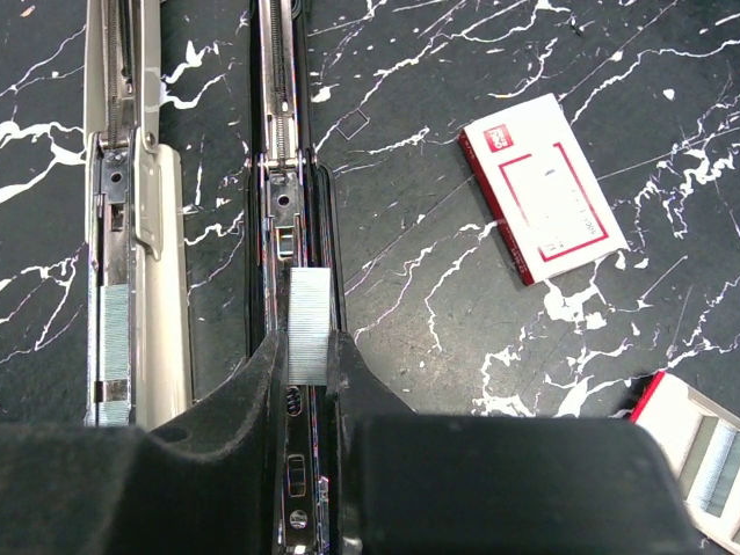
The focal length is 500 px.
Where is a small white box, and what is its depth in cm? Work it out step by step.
Location: (558, 226)
Opposite edges: (506, 110), (577, 267)
Size in pixels = sqrt((577 - 506)**2 + (267 - 110)**2) = 172 px
Actual size ~ 6.8 cm
Distance from the camera = focal length * actual size / size in pixels = 500 * 6.8 / 172 = 19.8 cm
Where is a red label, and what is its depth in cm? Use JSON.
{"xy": [497, 136], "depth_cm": 19.9}
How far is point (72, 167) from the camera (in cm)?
21.9
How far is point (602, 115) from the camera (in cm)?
21.0
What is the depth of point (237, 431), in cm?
7.6
